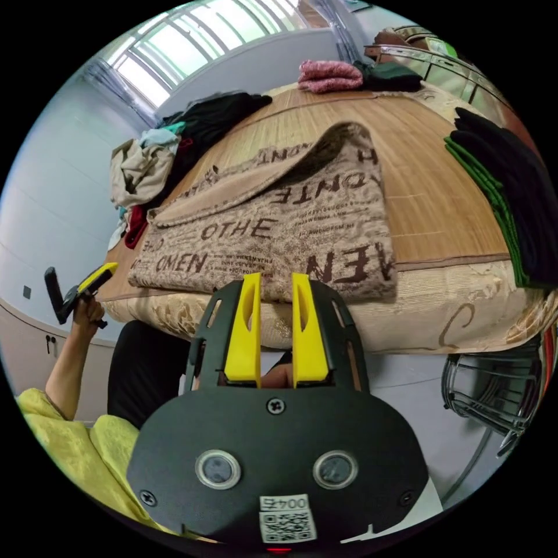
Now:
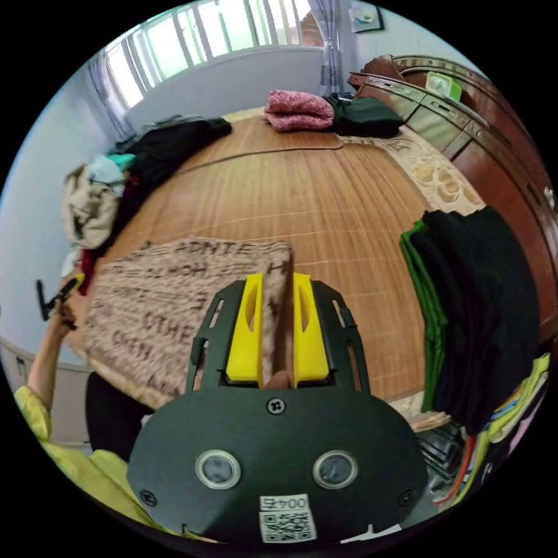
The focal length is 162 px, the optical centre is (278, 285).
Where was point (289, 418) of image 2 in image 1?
on the gripper
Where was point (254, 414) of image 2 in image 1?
on the gripper
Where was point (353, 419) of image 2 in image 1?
on the gripper
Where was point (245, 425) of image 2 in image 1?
on the gripper
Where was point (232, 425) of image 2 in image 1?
on the gripper
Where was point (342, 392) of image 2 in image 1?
on the gripper
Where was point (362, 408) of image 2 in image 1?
on the gripper
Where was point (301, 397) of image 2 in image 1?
on the gripper
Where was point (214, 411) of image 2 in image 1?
on the gripper
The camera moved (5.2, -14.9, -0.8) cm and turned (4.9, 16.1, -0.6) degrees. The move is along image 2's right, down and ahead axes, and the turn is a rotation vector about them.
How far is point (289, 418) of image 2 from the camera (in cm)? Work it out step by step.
Match in image 1: it moves with the camera, so can't triangulate
Estimated depth ≈ 4.1 cm
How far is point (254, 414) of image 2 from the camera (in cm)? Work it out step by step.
Match in image 1: it moves with the camera, so can't triangulate
Estimated depth ≈ 4.2 cm
